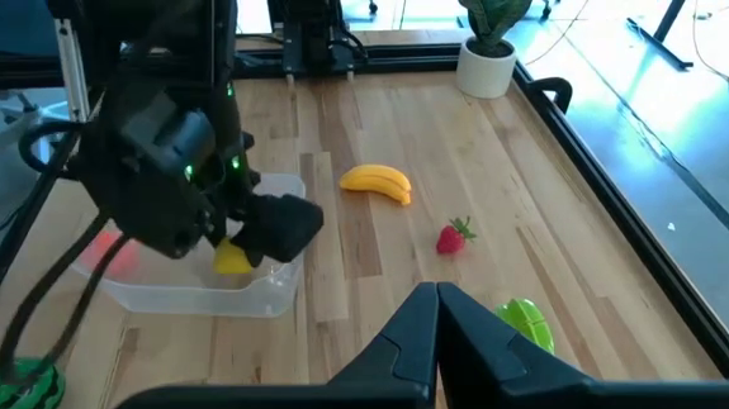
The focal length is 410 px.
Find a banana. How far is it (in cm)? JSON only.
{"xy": [372, 177], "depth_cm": 53.7}
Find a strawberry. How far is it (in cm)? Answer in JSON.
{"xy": [457, 233], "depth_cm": 48.6}
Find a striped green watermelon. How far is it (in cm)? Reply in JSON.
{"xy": [22, 405], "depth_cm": 31.3}
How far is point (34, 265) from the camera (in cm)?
44.1
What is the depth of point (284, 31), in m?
0.759
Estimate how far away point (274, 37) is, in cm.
79.9
